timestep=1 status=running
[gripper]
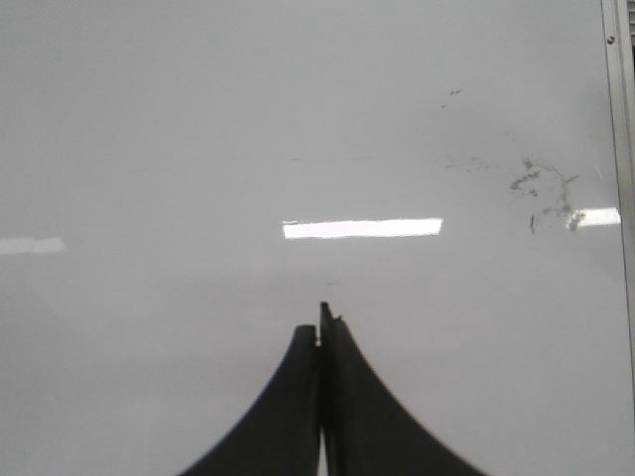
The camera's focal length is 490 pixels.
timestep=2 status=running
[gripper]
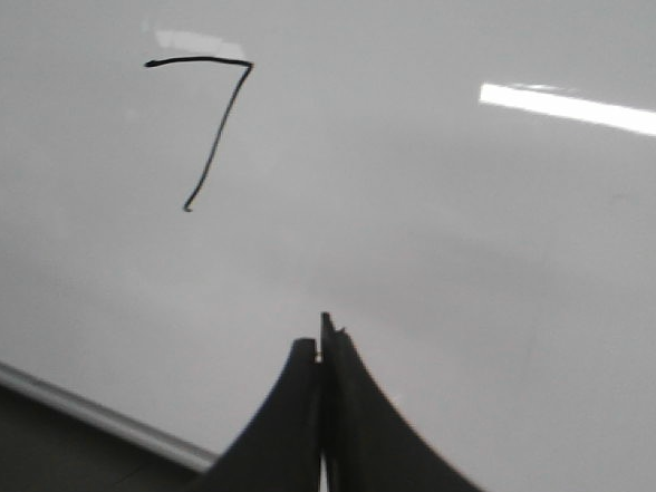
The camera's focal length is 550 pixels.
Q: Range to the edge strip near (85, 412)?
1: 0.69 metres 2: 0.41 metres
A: 2
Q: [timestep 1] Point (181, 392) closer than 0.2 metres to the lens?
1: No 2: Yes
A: 1
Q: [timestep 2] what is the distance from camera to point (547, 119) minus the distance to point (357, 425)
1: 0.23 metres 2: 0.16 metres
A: 1
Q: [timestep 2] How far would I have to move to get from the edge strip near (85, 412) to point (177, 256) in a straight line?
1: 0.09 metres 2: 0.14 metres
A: 2
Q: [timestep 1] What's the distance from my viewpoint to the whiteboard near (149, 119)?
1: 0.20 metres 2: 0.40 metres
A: 2
